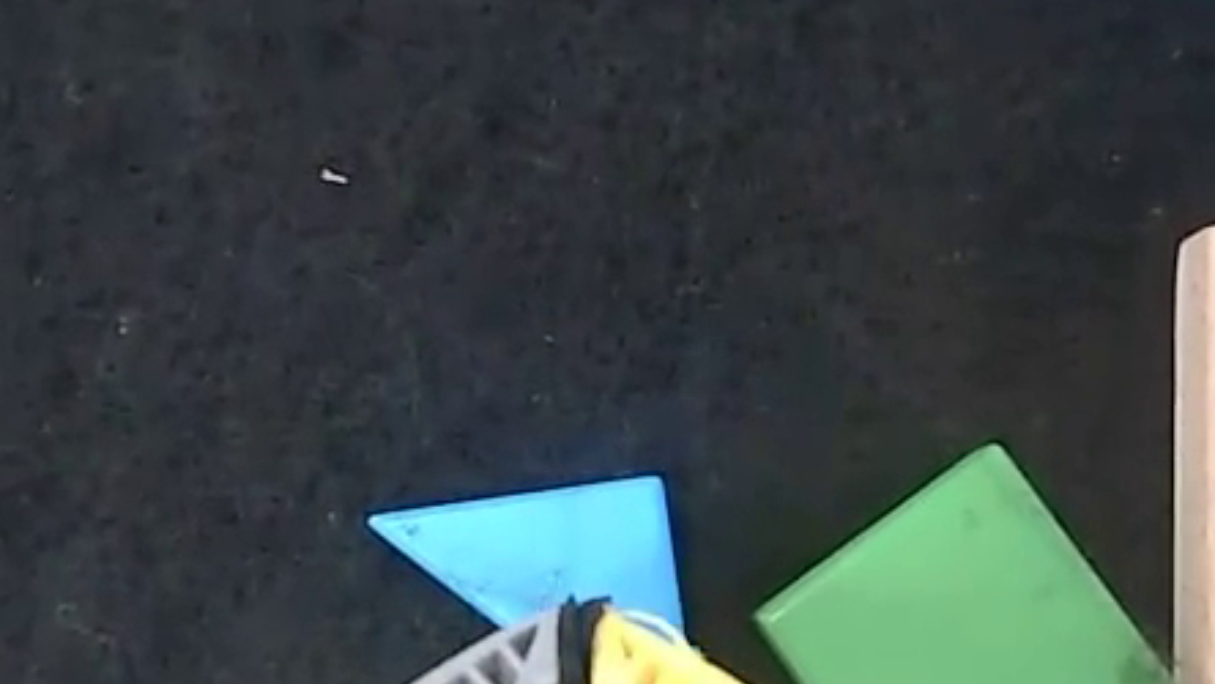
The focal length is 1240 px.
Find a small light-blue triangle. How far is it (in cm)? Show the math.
Location: (537, 548)
Edge pixels: (436, 581), (675, 550)
Apparent span = √((675 - 436)² + (581 - 550)²) = 241 px
True span ≈ 2.8 cm
Distance from the camera = focal length × true span / apparent span = 1240 × 2.8 / 241 = 14.4 cm
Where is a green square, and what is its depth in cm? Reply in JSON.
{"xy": [964, 641], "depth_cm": 14.1}
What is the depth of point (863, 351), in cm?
15.2
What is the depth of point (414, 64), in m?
0.155
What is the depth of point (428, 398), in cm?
15.0
